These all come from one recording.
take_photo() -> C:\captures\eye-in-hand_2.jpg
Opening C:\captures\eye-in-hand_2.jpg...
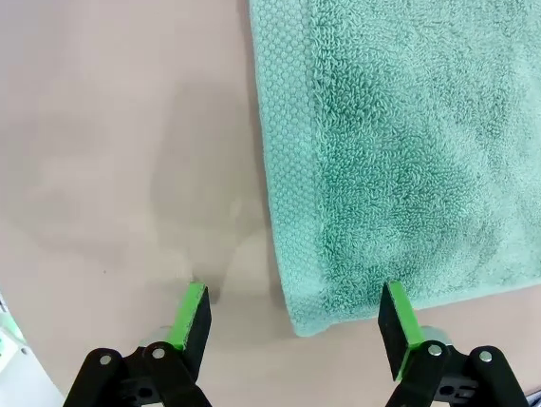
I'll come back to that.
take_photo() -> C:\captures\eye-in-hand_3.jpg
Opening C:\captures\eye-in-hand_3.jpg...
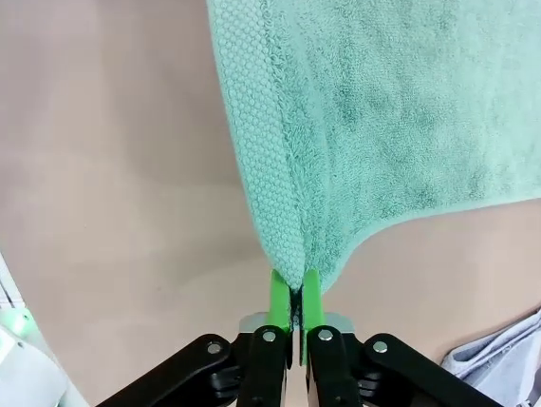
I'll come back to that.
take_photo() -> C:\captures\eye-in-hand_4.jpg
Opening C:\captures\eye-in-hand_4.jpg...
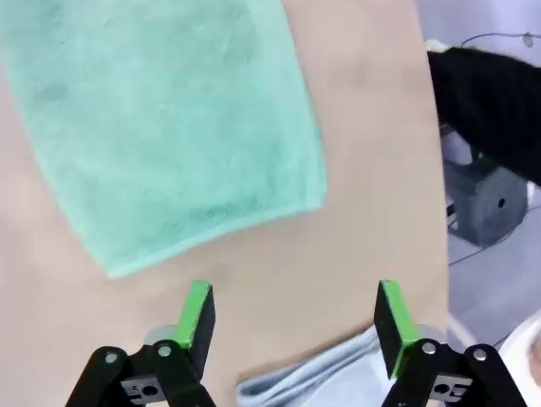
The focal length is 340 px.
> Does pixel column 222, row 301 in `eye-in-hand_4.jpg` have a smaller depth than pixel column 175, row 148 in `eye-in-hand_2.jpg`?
No.
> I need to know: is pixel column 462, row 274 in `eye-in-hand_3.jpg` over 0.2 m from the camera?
Yes.
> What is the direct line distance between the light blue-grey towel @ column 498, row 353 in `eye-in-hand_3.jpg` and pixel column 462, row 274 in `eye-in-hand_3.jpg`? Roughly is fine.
0.14 m.
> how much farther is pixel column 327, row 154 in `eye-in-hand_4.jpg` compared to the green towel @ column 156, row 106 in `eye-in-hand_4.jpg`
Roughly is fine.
0.04 m.
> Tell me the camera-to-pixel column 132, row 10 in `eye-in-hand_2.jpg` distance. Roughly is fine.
0.10 m.
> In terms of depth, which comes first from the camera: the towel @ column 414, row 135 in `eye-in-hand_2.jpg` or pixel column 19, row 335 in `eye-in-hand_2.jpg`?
The towel @ column 414, row 135 in `eye-in-hand_2.jpg`.
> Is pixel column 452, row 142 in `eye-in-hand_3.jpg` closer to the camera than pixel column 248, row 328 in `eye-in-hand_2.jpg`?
No.
